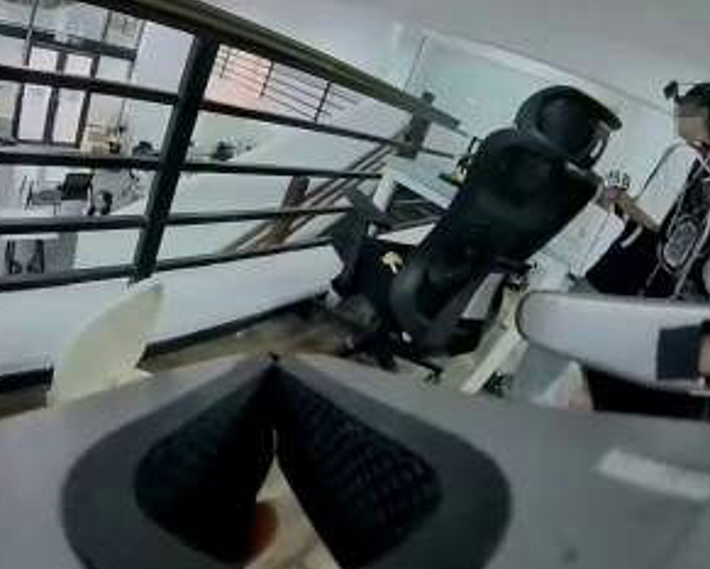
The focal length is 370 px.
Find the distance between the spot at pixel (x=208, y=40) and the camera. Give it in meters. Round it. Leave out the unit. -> 0.66
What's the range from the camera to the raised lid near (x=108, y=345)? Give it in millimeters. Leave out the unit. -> 435
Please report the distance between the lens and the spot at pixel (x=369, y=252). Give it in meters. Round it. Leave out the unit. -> 1.24
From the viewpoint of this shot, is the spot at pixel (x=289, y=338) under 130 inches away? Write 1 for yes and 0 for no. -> 1
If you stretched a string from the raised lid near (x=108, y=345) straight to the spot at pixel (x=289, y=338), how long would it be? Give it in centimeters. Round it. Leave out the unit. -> 104
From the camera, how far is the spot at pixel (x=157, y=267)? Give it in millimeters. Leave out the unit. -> 1024
